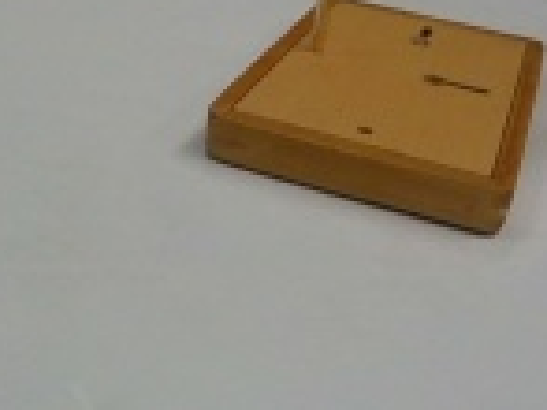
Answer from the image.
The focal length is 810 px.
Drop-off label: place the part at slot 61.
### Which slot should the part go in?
Slot 61.

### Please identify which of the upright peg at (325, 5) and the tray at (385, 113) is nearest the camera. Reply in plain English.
Of the upright peg at (325, 5) and the tray at (385, 113), the camera is closer to the tray.

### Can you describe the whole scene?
A brown wooden object with a raised rim and dark marks on its tan inner panel rests on a plain pale surface. Part of it runs up to the edge of the view, and the rest of the surface is empty.

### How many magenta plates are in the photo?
There are no magenta plates in the photo.

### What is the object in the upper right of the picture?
It is a shallow brown wooden frame or tray with a flat tan panel inside its rim.

